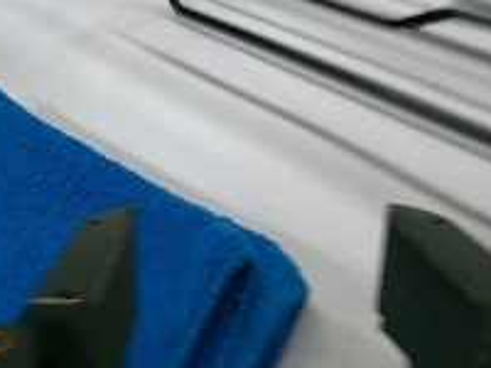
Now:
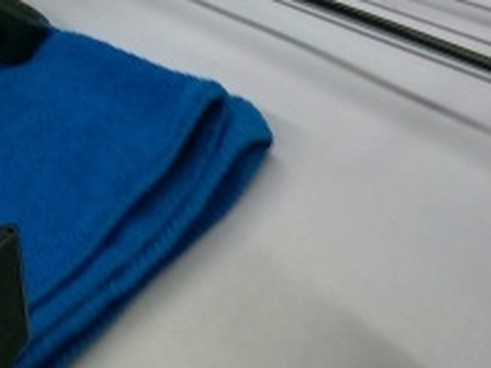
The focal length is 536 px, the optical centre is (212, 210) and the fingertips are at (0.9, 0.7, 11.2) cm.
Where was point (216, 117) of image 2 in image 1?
[241, 285]
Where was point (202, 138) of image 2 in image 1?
[225, 312]
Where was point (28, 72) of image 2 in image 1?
out of view
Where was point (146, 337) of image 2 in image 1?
out of view
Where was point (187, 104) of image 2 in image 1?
[201, 269]
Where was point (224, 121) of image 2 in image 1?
[253, 289]
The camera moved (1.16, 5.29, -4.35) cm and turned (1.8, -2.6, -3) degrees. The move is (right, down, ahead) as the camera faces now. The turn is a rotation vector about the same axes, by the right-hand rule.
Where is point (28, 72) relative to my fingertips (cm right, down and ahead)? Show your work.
In image 1: out of view, so can't triangulate
Depth ≈ 23.5 cm
Right of the camera = (x - centre x) · depth / focal length = (28 - 212) · 23.5 / 536 = -8.1 cm
Down from the camera = (y - centre y) · depth / focal length = (72 - 210) · 23.5 / 536 = -6.1 cm
From the fingertips = (right, down, depth) - fingertips = (-8.1, -6.1, 23.5) - (0.9, 0.7, 11.2) = (-9.0, -6.8, 12.3) cm
Is that point where the fingertips would close? no
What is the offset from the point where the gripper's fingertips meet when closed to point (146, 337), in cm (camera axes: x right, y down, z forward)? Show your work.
In image 1: out of view, so can't triangulate
Depth ≈ 16.0 cm
Right of the camera = (x - centre x) · depth / focal length = (146 - 212) · 16.0 / 536 = -2.0 cm
Down from the camera = (y - centre y) · depth / focal length = (337 - 210) · 16.0 / 536 = 3.8 cm
From the fingertips = (right, down, depth) - fingertips = (-2.0, 3.8, 16.0) - (0.9, 0.7, 11.2) = (-2.9, 3.1, 4.8) cm
Is that point where the fingertips would close? no
